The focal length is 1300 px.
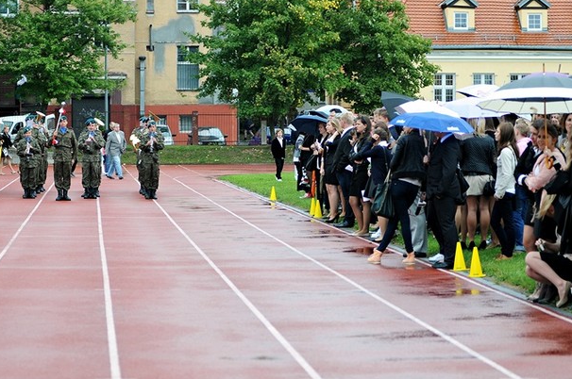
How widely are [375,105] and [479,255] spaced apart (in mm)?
41953

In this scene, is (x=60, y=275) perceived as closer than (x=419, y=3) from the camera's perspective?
Yes

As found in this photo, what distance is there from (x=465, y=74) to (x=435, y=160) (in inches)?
1987

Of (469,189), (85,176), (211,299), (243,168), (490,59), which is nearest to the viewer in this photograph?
(211,299)

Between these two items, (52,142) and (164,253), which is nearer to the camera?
(164,253)

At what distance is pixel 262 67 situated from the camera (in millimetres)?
58093

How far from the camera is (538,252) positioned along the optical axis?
44.4 feet

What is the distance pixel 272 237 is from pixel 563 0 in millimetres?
50494

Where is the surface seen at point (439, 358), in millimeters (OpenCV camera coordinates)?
(1245, 1375, 10533)

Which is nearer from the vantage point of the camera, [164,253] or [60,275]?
[60,275]

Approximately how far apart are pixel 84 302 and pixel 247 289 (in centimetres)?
204

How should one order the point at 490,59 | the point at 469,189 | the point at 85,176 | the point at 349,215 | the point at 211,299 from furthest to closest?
the point at 490,59, the point at 85,176, the point at 349,215, the point at 469,189, the point at 211,299

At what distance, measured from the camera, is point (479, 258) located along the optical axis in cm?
1755

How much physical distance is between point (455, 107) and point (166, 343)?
880 centimetres

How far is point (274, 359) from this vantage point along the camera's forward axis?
10428 mm

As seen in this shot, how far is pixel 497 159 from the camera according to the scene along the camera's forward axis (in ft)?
57.7

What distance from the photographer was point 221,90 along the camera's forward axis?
199 ft

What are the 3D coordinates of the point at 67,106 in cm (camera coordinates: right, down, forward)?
(-1143, -437, 6769)

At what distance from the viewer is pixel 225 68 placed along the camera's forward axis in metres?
59.2

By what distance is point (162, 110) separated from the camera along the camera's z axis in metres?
70.8

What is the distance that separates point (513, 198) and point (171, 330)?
7.26 meters

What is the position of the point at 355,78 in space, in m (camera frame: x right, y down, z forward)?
(3.28, -5.24, 61.31)

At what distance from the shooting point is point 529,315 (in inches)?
511
